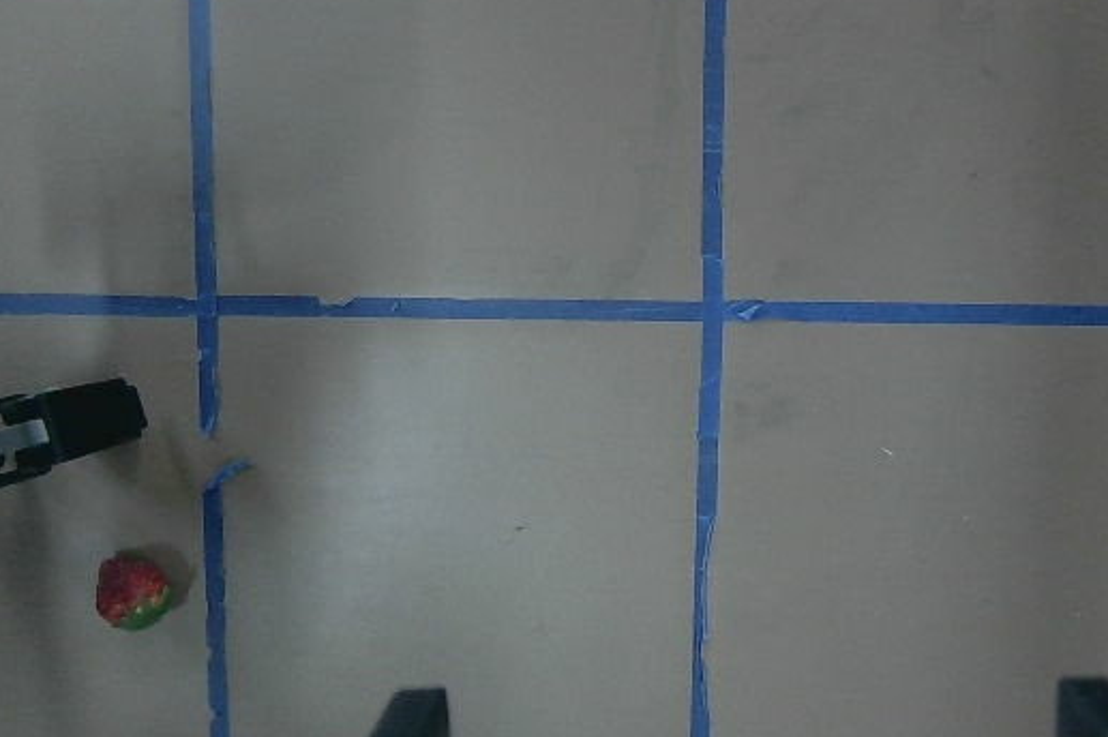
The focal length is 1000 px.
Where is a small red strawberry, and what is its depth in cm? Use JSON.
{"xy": [133, 585], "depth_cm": 47.4}
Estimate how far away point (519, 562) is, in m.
0.494
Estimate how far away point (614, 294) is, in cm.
48.1
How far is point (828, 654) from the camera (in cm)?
49.9
